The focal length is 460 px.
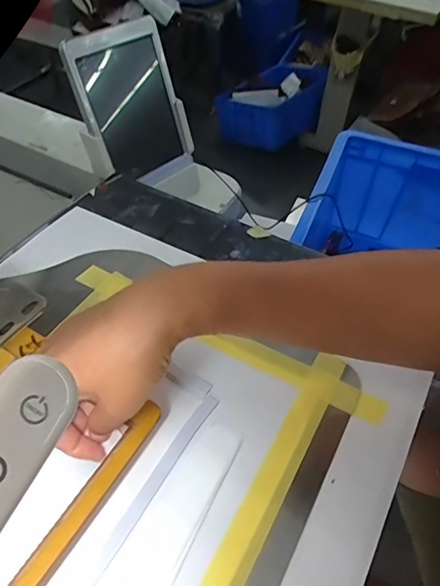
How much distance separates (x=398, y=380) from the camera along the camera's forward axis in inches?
14.22

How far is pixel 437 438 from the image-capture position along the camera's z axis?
42.6 cm

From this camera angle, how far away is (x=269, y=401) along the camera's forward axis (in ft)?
1.190

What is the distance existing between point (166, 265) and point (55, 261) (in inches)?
4.27

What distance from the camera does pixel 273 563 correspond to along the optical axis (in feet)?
0.976

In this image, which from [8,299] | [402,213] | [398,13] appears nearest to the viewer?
[8,299]

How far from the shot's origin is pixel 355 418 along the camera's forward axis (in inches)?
13.96

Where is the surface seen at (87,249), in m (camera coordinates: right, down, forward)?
(-0.134, -0.044, 0.471)

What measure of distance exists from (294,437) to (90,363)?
0.161 m

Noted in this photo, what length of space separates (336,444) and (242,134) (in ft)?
6.386

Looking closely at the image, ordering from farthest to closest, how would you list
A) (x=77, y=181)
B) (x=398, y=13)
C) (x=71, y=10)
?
(x=71, y=10), (x=398, y=13), (x=77, y=181)

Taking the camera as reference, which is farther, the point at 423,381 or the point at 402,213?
the point at 402,213

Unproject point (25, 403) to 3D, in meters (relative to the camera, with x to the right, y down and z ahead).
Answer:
(-0.064, 0.036, 0.153)

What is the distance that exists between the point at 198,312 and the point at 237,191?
528mm

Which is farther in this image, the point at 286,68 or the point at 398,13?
the point at 286,68

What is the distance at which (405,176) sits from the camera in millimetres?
788

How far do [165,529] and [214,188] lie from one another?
0.552 m

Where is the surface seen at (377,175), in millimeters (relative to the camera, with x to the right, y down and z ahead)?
(272, -203, 803)

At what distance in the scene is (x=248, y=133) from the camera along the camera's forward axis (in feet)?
6.855

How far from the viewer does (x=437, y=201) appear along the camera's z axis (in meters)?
0.793

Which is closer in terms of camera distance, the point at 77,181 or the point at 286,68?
the point at 77,181

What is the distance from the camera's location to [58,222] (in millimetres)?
495

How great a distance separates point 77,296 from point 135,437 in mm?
165
